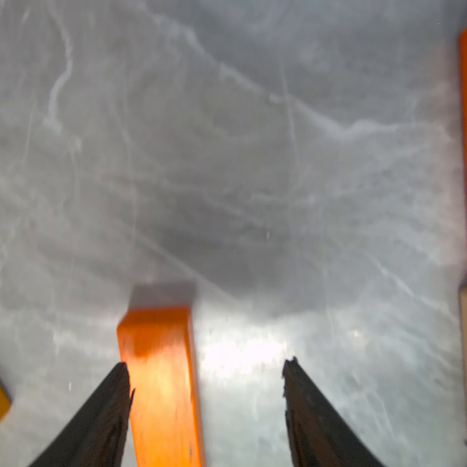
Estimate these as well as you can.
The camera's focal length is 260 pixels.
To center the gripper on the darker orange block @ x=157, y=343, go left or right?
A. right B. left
B.

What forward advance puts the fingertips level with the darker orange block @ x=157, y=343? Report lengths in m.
0.014 m

